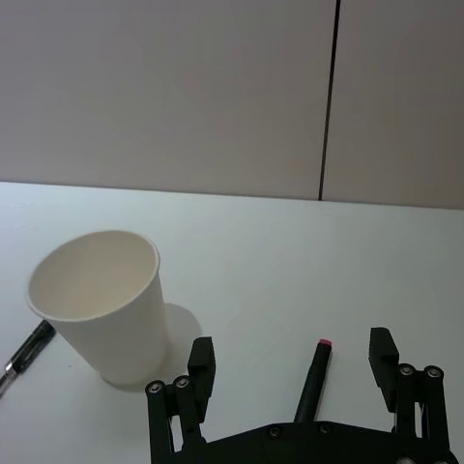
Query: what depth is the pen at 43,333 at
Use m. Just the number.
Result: 0.376
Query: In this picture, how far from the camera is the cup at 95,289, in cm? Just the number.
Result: 31.2
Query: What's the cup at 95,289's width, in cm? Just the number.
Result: 8.9
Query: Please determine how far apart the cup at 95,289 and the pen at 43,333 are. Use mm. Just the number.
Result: 119
